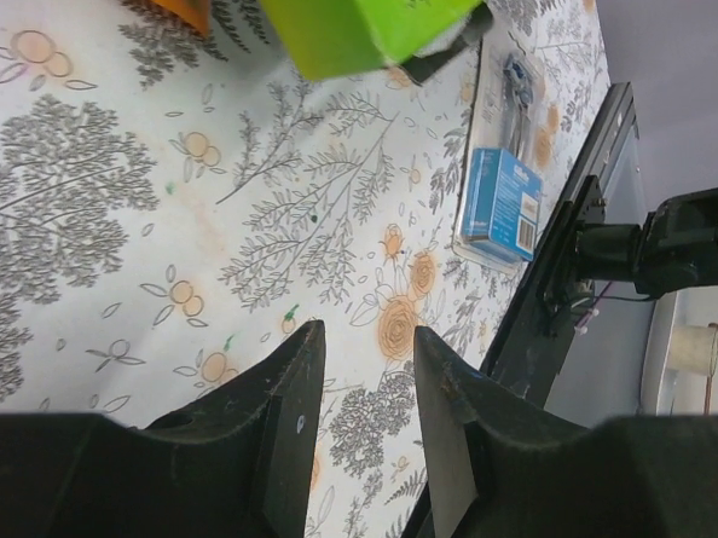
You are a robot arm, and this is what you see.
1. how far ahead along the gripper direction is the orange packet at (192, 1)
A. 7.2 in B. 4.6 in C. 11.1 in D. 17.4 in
B
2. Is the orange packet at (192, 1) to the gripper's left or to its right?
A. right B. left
B
